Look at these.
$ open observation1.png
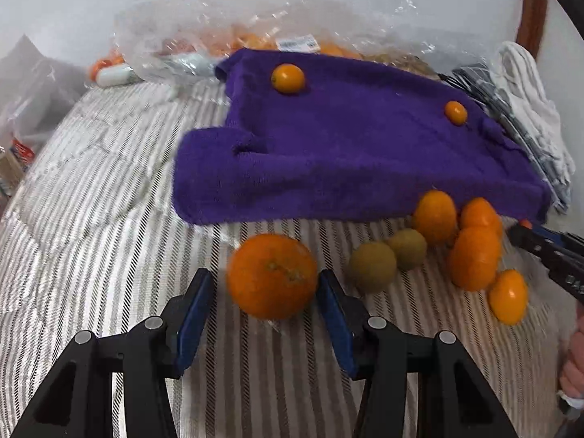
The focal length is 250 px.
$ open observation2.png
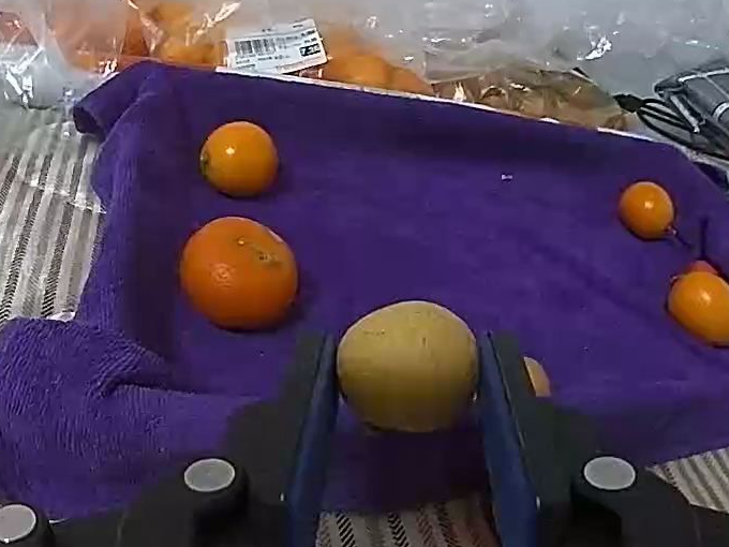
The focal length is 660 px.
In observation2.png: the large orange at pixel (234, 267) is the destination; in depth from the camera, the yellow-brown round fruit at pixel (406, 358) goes farther
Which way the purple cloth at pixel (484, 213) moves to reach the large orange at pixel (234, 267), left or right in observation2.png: left.
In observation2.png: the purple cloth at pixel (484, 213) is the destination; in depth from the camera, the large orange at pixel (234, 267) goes farther
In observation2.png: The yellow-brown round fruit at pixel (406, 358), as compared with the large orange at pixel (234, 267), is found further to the right in the image.
